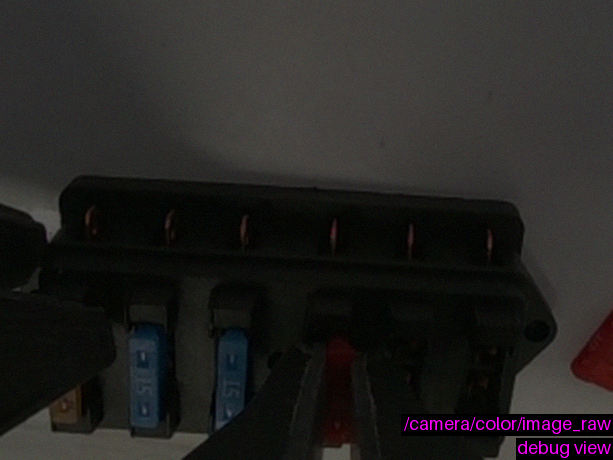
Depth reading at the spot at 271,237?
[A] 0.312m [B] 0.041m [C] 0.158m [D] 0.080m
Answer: [C]
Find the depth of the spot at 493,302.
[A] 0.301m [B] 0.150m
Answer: [B]
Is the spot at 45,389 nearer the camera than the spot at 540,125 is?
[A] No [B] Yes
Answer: [B]
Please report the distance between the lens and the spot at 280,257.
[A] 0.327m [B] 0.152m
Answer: [B]
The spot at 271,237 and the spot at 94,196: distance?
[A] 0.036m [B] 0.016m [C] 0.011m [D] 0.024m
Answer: [A]
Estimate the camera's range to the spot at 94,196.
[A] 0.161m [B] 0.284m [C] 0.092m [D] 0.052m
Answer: [A]
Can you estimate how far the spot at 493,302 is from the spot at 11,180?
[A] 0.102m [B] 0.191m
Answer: [A]
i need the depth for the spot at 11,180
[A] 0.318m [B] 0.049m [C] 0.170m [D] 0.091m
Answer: [C]
